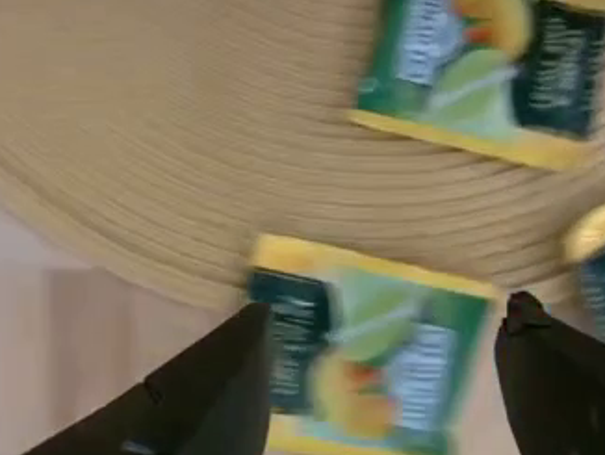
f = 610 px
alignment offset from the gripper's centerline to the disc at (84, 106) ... Left by 8.9 centimeters, then up by 2.6 centimeters
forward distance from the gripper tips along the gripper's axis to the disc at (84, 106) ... 9.1 centimeters
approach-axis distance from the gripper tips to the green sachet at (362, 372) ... 6.1 centimeters
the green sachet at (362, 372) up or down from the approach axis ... Down
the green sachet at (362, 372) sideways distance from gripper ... Left by 0.3 centimeters
